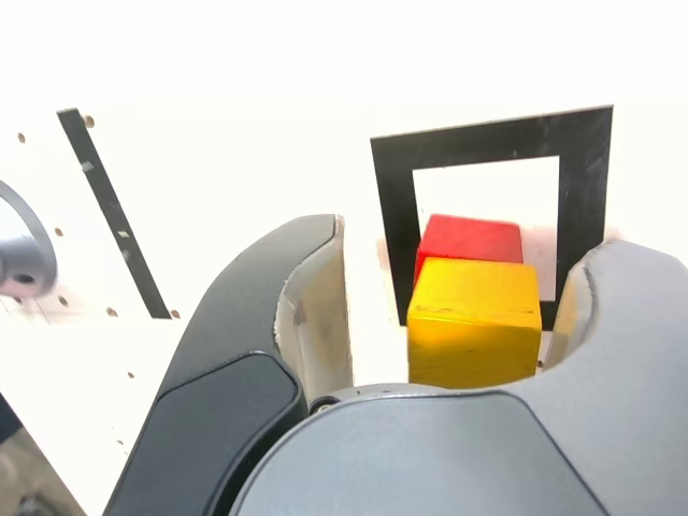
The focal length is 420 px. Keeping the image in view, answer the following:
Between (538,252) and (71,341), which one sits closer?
(538,252)

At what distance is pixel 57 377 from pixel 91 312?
0.13m

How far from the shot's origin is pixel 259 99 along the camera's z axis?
204 mm

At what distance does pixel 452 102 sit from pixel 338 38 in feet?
0.18

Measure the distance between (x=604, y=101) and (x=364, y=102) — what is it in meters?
0.10

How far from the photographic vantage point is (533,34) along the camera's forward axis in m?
0.16

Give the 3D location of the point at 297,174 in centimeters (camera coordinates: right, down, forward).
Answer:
(-2.2, -4.3, 21.6)

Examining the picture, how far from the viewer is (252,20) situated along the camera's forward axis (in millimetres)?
187

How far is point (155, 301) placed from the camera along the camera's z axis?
30.1 centimetres

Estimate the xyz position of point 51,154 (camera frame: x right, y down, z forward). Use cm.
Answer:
(-18.7, -6.7, 26.8)

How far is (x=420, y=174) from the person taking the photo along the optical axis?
19.5cm

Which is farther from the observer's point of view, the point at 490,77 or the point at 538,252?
the point at 538,252

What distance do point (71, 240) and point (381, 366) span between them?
23.7cm

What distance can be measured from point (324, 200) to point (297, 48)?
7.2cm

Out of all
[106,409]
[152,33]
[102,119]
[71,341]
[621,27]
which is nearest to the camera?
[621,27]

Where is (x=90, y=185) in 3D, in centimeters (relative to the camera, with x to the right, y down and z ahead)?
(-16.1, -4.7, 26.8)

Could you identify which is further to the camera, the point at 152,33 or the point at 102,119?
the point at 102,119

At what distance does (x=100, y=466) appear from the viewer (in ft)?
1.54

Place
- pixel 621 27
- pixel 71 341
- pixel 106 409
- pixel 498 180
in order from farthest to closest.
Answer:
1. pixel 106 409
2. pixel 71 341
3. pixel 498 180
4. pixel 621 27

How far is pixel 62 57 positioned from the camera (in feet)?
0.76

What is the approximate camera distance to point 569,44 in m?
0.15

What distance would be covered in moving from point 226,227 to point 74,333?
0.21 meters

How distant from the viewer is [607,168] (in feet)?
0.55
